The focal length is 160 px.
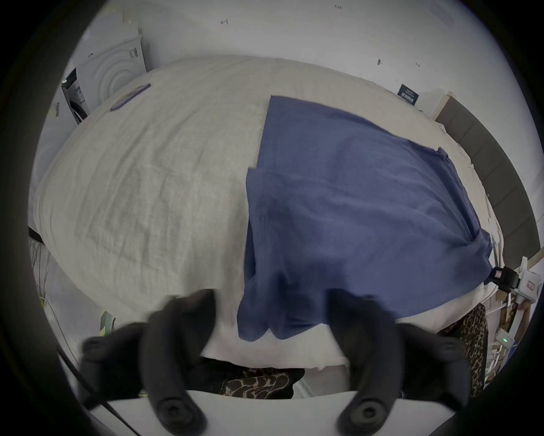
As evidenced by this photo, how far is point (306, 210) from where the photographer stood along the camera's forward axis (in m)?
0.167

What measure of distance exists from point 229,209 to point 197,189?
0.043 m

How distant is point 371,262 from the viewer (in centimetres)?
15.5

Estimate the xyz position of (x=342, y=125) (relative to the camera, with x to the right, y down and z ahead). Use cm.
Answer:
(13.4, -17.7, 25.6)

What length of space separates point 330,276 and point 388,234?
103mm

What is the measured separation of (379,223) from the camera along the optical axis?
172 millimetres

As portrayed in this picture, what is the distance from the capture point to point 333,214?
0.170 meters

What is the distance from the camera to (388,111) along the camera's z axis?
35.9cm

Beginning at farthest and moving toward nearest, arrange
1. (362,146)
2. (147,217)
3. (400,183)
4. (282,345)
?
1. (362,146)
2. (400,183)
3. (147,217)
4. (282,345)

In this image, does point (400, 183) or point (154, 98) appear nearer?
point (400, 183)

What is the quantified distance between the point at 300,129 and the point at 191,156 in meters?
0.172

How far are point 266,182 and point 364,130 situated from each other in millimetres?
253

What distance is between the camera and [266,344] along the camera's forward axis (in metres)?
0.109

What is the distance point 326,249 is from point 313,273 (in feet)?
0.087

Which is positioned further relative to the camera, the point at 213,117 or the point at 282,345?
the point at 213,117

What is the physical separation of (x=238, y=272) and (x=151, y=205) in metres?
0.119

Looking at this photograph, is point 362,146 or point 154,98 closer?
point 362,146

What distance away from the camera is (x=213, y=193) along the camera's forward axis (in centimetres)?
15.5

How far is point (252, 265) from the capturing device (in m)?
0.132

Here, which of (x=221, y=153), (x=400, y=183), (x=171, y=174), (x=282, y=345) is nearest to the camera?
(x=282, y=345)

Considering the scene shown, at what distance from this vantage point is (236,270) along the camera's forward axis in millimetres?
127

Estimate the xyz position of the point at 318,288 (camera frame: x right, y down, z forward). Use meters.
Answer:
(0.043, 0.065, 0.135)

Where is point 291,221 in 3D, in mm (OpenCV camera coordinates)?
(20, 3, 160)
